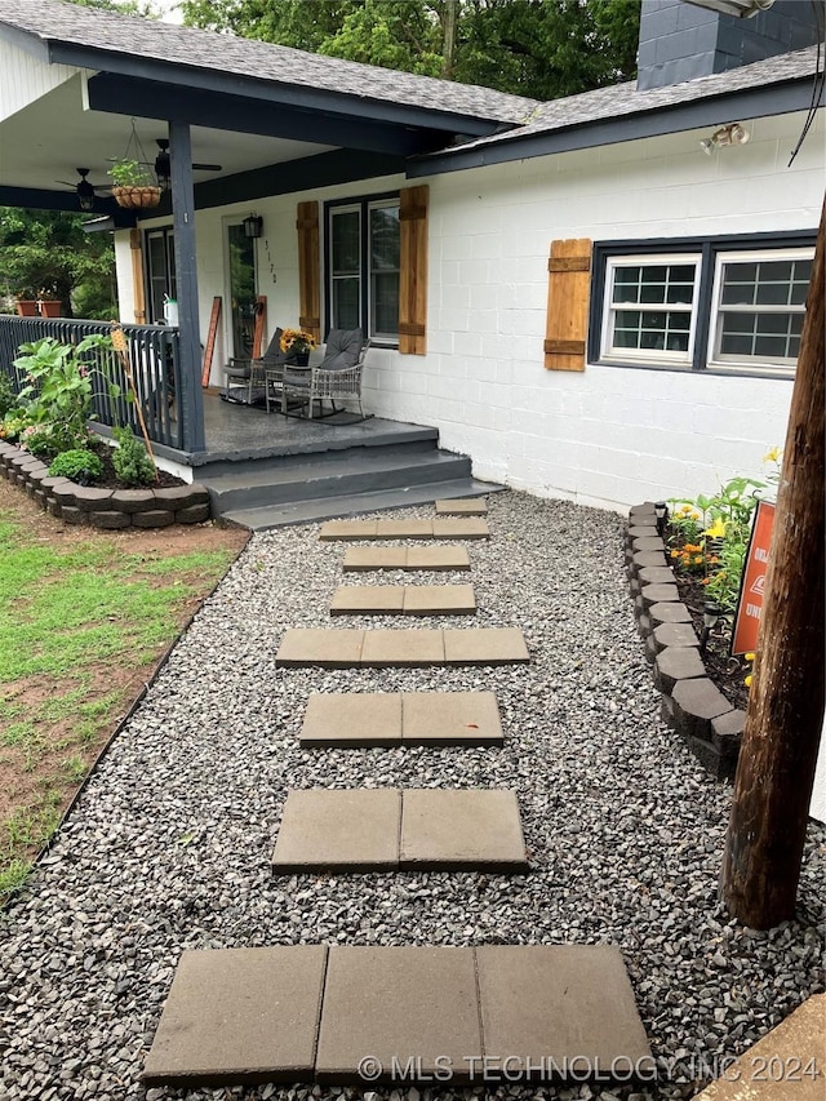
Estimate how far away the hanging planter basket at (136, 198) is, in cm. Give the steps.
Edges: (111, 192), (161, 192)
Actual size ≈ 38.9 cm
Size in the image = 161 - 111 = 50 px
Focal length ≈ 850 px
Distance from the camera = focal length × actual size / size in the image = 850 × 38.9 / 50 = 661.3 cm
